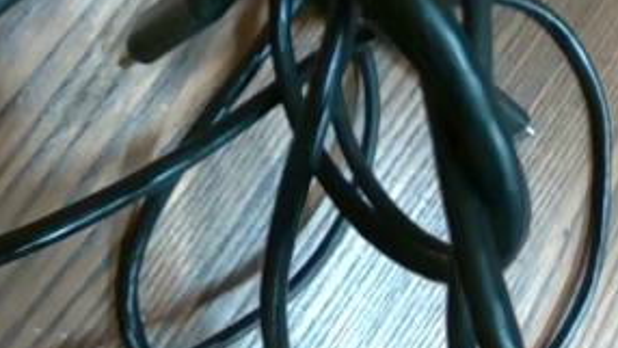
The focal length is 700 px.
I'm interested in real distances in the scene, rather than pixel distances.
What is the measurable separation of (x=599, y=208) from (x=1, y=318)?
0.575 feet

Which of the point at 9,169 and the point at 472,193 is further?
the point at 9,169

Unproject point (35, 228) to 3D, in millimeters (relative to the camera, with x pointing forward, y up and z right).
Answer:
(145, -11, -53)

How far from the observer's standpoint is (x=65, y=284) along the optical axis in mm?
160

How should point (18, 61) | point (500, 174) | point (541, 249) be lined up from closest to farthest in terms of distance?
point (500, 174)
point (18, 61)
point (541, 249)

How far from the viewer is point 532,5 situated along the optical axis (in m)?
0.194

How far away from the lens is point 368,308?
19.4 centimetres

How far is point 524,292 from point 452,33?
16.7 centimetres

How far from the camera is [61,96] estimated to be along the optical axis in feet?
0.499

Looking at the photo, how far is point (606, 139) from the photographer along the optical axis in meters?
0.217

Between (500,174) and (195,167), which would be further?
(195,167)

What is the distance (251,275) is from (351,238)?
2.9 centimetres

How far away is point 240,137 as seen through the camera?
0.557 feet

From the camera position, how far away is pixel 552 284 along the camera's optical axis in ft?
0.731

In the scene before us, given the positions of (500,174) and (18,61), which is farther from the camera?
(18,61)

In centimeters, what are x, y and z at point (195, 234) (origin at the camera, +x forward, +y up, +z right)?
(17.0, -1.4, -2.6)

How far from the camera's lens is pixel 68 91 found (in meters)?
0.152

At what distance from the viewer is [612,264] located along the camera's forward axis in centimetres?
23.3

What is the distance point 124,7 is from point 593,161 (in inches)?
5.92

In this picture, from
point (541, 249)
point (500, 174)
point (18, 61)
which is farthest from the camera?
point (541, 249)

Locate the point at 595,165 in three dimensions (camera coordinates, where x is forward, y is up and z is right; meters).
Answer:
(0.221, 0.003, 0.093)

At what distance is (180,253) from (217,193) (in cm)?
1.6

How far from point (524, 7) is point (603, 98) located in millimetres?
44
